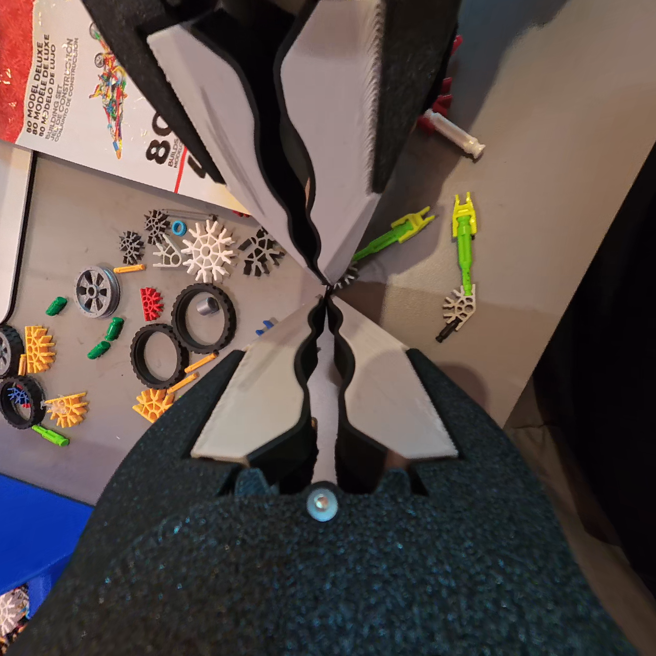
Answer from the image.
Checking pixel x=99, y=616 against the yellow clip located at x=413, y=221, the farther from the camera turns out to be the yellow clip located at x=413, y=221.
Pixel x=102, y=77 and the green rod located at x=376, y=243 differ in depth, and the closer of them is the green rod located at x=376, y=243.
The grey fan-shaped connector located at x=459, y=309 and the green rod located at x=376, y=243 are 5 cm apart.
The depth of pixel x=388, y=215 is 14 cm.
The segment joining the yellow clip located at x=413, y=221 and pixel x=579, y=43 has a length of 10 cm.
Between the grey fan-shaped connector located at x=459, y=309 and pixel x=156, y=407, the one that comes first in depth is the grey fan-shaped connector located at x=459, y=309.
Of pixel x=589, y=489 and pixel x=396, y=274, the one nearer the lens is pixel x=396, y=274.
